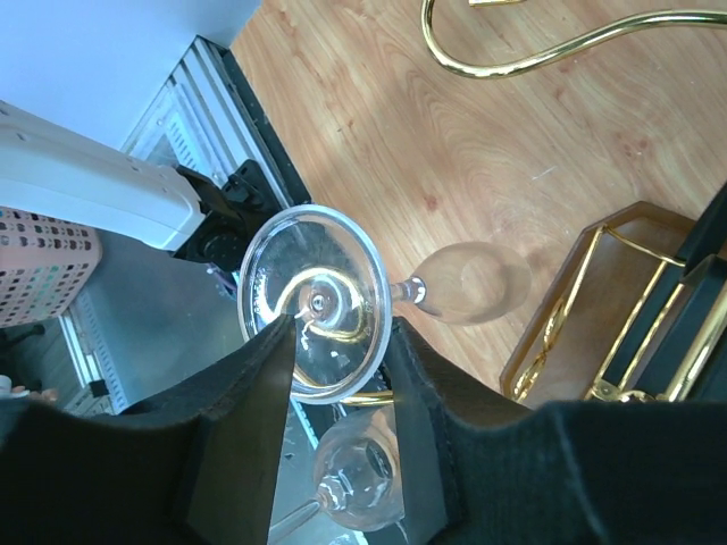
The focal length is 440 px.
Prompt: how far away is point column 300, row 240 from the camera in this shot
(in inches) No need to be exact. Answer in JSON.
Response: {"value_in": 6}

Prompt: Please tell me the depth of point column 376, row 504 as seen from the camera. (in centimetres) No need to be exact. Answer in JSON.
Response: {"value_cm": 26}

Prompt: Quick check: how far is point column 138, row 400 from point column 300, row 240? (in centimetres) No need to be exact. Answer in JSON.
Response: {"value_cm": 68}

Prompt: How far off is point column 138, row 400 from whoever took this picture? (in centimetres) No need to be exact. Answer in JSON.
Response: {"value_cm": 71}

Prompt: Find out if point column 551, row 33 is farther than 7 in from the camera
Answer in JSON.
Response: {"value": true}

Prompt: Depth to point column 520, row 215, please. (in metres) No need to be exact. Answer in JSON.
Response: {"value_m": 0.38}

